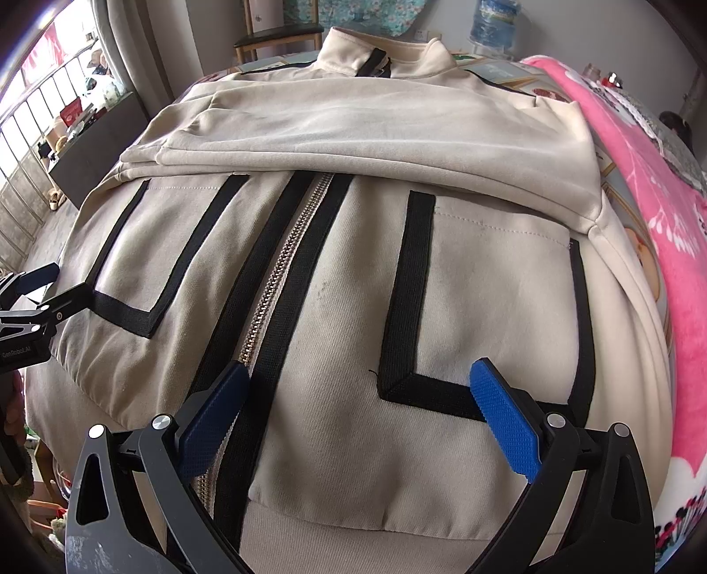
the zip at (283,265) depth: 5.4 in
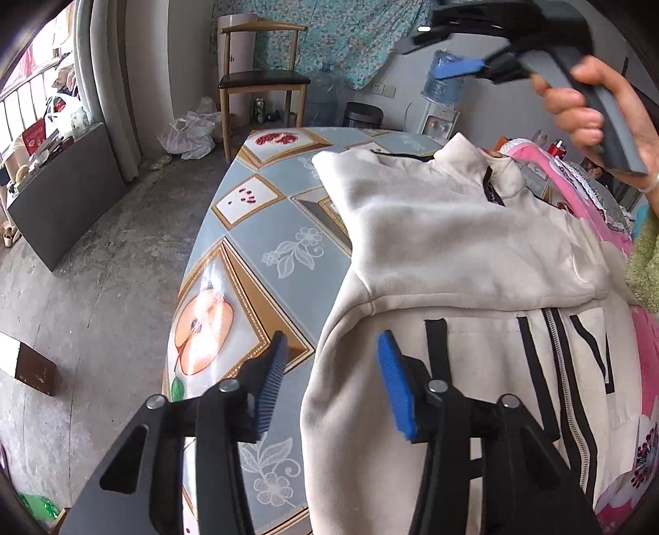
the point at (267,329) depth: 6.4 in
